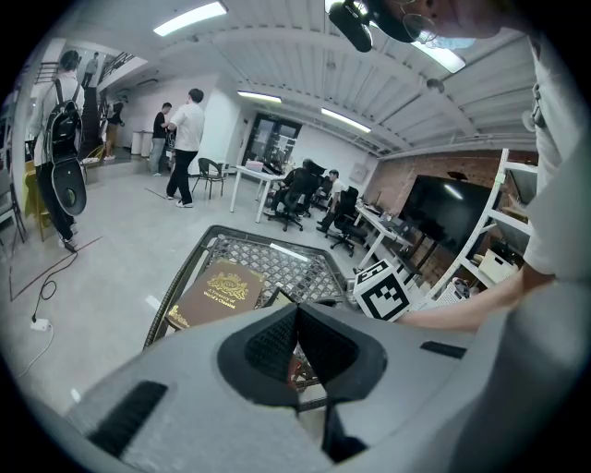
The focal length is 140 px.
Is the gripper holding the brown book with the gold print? No, it's lying on the lattice surface.
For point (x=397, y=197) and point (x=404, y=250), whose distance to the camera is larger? point (x=397, y=197)
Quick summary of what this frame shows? A fisheye view past dark gripper jaws of a brown book with gold print on a dark lattice surface, in a bright office with several people and desks in the background.
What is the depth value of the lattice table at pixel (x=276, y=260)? 0.56 m
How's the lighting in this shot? Bright, from ceiling strip lights.
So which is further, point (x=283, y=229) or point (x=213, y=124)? point (x=213, y=124)
